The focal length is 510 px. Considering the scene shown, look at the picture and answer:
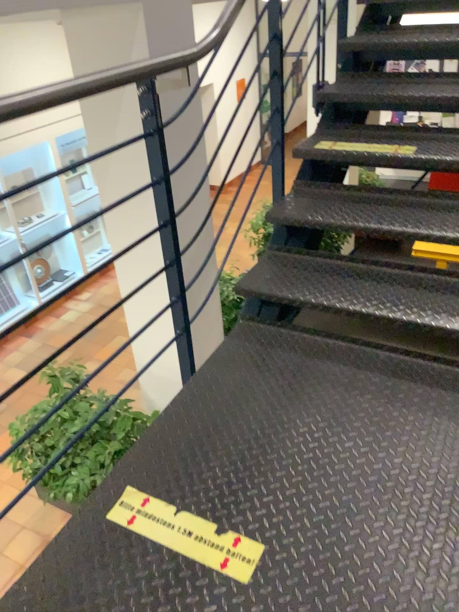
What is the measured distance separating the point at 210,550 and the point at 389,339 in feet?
3.01

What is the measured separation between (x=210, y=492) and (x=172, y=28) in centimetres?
245

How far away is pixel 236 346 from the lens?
6.23 ft

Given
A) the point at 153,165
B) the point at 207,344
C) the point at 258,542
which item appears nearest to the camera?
the point at 258,542

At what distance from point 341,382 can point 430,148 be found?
110cm

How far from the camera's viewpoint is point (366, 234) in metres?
1.95

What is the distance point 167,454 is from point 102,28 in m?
2.47

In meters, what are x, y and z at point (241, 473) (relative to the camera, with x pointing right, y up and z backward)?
(0.04, -0.47, -1.39)

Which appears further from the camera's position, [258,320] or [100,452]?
[100,452]

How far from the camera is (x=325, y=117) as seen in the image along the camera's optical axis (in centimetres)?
243

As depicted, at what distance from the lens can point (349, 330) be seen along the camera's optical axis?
71.3 inches

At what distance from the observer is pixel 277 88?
2.08 metres

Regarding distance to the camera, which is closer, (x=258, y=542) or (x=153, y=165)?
(x=258, y=542)

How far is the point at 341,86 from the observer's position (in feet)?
7.70

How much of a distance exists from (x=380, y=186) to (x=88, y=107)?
74.3 inches

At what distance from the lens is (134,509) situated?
4.30 ft

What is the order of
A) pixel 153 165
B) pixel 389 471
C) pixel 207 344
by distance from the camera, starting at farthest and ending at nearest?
pixel 207 344 > pixel 153 165 > pixel 389 471

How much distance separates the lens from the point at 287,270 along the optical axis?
201cm

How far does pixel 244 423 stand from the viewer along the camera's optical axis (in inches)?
61.1

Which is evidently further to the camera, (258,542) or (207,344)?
(207,344)

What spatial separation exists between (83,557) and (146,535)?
0.15 meters

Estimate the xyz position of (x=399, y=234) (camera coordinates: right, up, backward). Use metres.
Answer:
(0.63, 0.24, -1.88)

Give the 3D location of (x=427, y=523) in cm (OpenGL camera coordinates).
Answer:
(48, -54, -122)
